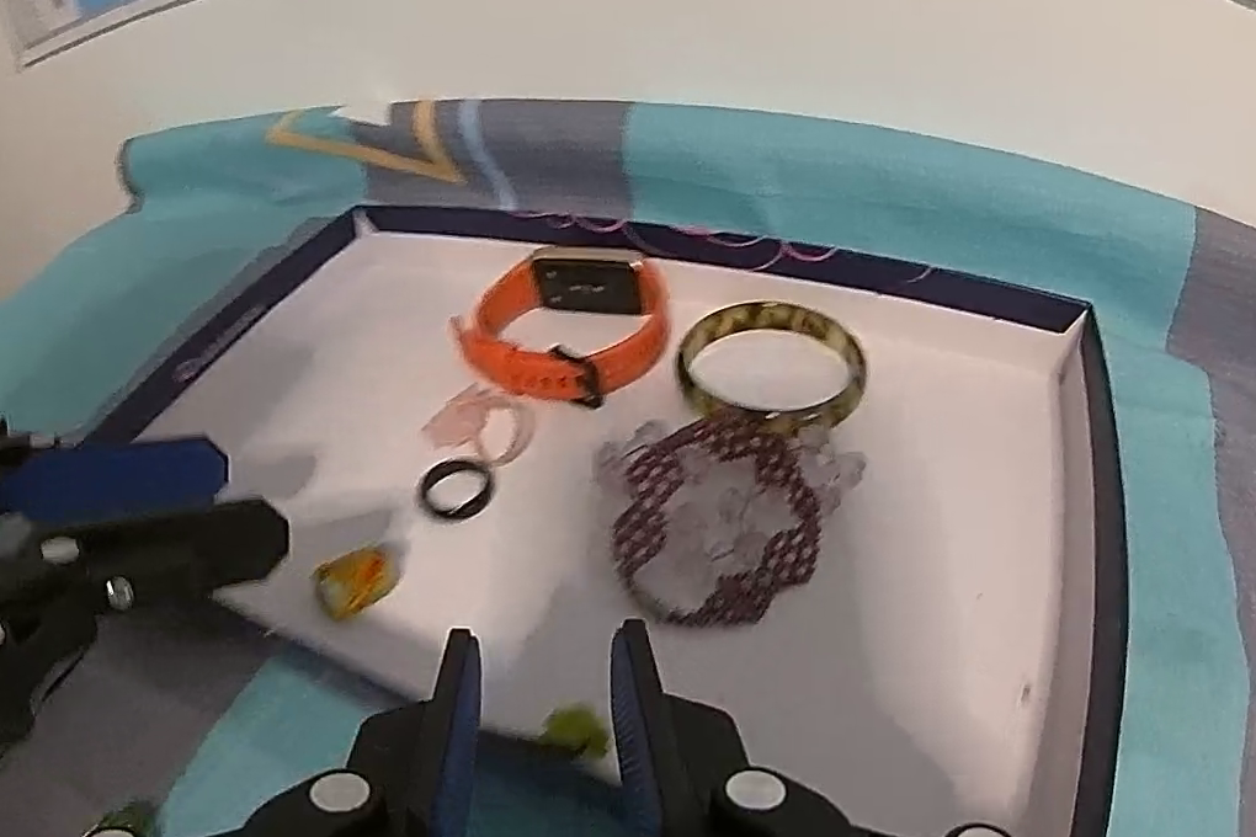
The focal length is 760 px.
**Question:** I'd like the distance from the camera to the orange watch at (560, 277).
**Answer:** ~266 mm

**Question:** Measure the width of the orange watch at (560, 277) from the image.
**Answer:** ~68 mm

